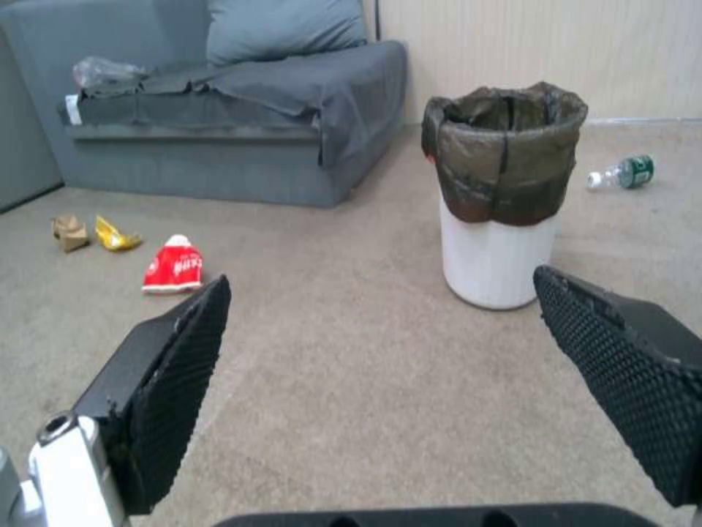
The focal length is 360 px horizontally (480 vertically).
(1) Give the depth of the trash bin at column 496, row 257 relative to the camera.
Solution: 62.0 cm.
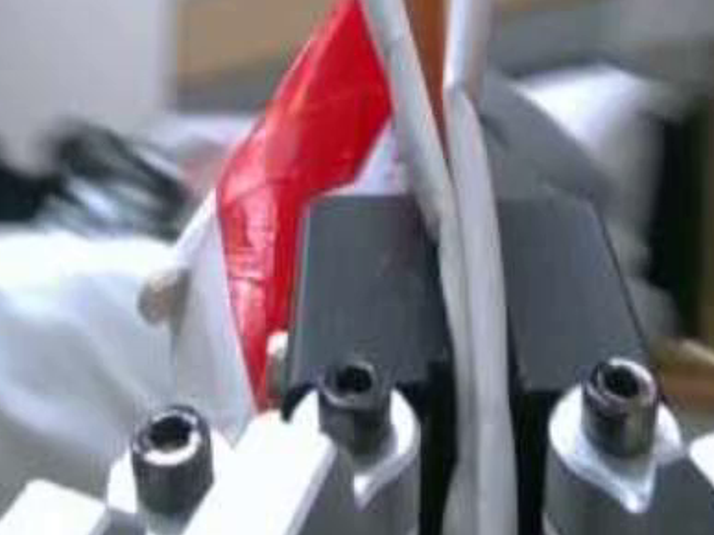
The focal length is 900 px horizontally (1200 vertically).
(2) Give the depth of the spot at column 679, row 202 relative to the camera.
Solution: 124.3 cm.
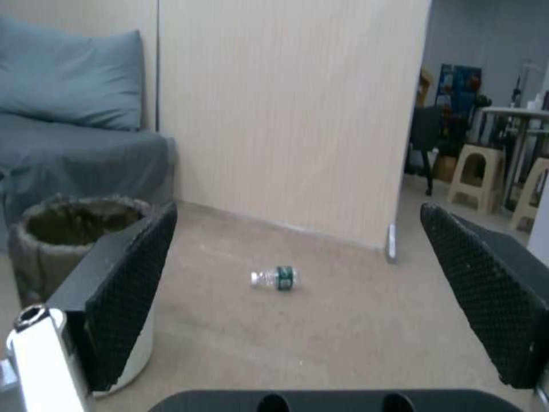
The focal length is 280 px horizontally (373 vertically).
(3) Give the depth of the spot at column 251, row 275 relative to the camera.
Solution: 96.9 cm.
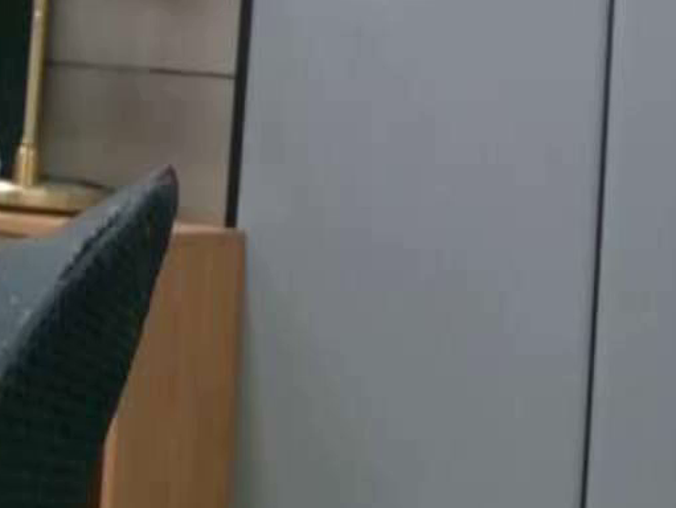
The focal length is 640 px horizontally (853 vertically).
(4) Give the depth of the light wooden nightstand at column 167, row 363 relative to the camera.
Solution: 81.0 cm.
